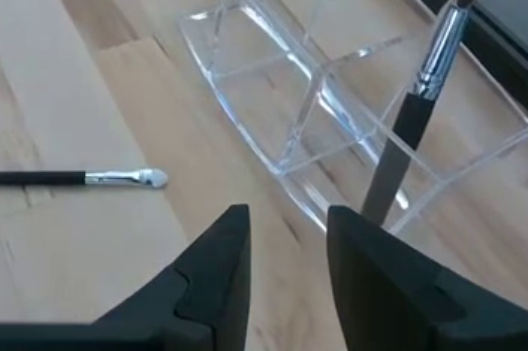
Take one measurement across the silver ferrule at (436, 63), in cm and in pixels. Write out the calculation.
Physical size ≈ 3.2 cm
Edge pixels: (424, 98), (457, 7)
Size in pixels = √((457 - 424)² + (98 - 7)²) = 97 px
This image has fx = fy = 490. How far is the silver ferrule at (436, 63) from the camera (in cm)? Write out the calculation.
Distance = focal length × physical size / size in pixels = 490 × 3.2 / 97 = 16.2 cm
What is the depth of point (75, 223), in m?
0.21
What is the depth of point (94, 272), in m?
0.20
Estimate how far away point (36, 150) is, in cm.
22.5
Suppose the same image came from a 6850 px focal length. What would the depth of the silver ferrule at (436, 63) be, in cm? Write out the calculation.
Distance = focal length × physical size / size in pixels = 6850 × 3.2 / 97 = 226.0 cm
